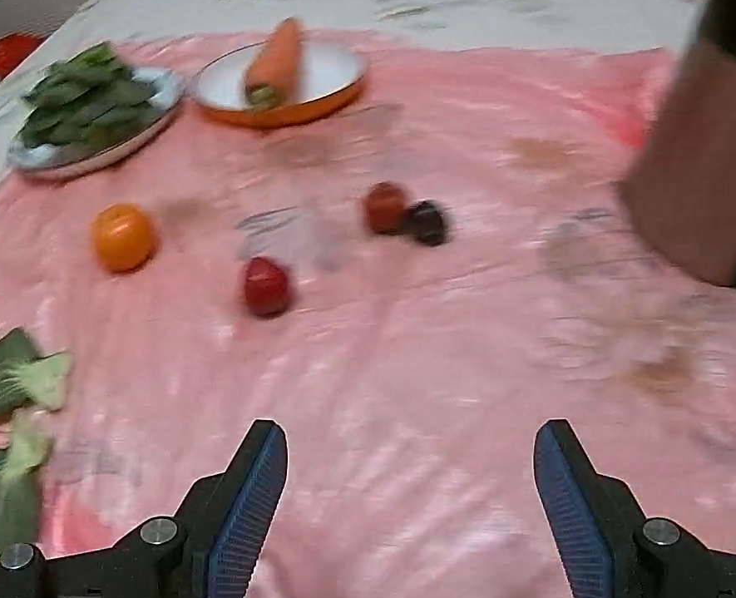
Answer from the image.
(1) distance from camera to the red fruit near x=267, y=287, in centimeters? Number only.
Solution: 27.8
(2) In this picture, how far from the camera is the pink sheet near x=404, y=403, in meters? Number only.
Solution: 0.245
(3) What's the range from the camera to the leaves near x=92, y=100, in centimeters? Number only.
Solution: 36.7
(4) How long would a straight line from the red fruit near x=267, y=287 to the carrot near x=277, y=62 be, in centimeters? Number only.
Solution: 24.6
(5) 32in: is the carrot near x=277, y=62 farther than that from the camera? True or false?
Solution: False
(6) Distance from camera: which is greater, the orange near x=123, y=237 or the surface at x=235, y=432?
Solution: orange near x=123, y=237
